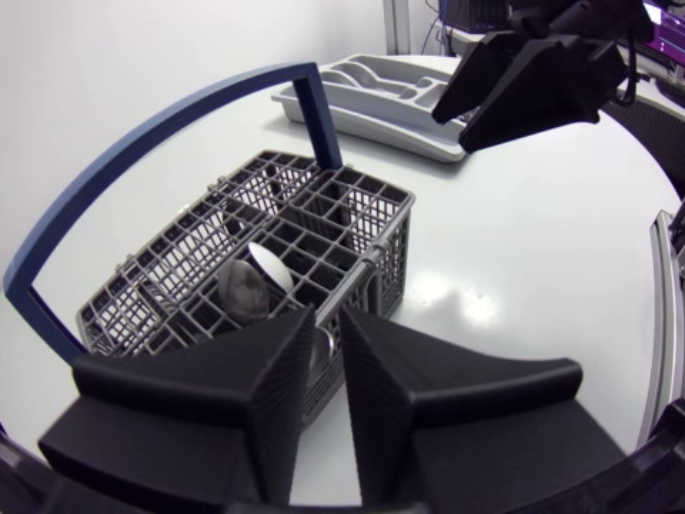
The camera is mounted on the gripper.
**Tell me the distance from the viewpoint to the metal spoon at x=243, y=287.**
The depth is 151 millimetres.

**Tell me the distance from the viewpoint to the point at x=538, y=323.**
The depth is 261 millimetres.

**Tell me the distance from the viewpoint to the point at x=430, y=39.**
The depth is 1236 millimetres.

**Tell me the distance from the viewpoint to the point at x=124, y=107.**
The depth is 489 millimetres.

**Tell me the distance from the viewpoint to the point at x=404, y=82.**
The depth is 626 millimetres.

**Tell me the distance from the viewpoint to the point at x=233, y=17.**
The depth is 583 millimetres.

